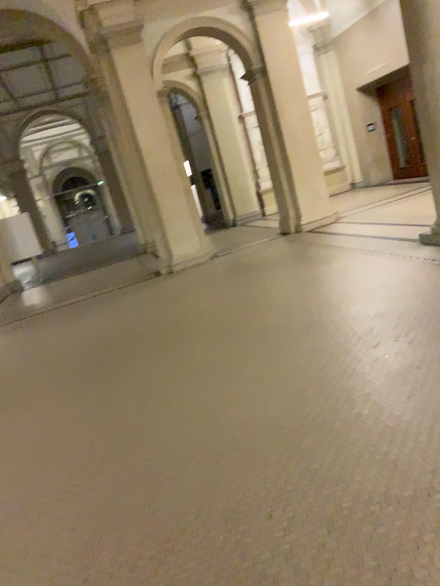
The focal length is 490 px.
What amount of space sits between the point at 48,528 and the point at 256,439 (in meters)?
1.15

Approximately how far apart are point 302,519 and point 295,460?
42 centimetres

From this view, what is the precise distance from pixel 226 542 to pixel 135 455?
105cm

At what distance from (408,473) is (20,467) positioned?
2.39m

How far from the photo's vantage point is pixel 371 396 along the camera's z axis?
282 cm

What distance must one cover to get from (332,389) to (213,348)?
1.53 meters

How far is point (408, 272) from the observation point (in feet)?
16.0

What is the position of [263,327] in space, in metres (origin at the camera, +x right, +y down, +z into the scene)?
(0.42, 0.38, 4.53)

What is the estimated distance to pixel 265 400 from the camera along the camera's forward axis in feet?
10.2

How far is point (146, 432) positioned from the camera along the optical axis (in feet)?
10.3

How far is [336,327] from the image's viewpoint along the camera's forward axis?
4.05 metres

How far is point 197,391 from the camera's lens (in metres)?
3.54

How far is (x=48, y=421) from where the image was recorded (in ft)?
12.4

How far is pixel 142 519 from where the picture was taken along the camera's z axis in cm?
230

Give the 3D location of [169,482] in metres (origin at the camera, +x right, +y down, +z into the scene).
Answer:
(-0.25, 1.01, 2.52)

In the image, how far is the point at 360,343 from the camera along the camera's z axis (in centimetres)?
361

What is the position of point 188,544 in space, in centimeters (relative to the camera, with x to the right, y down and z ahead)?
(-13, 108, 204)
